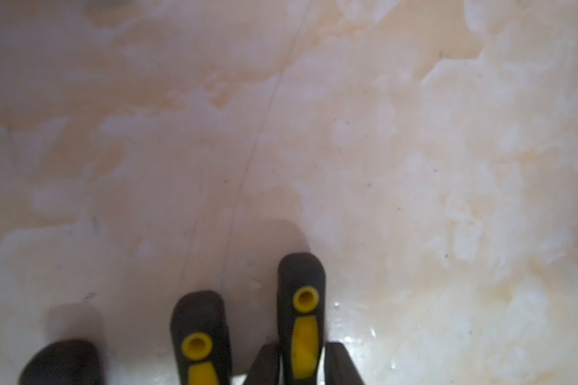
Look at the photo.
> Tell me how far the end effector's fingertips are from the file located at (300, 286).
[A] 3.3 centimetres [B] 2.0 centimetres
[A]
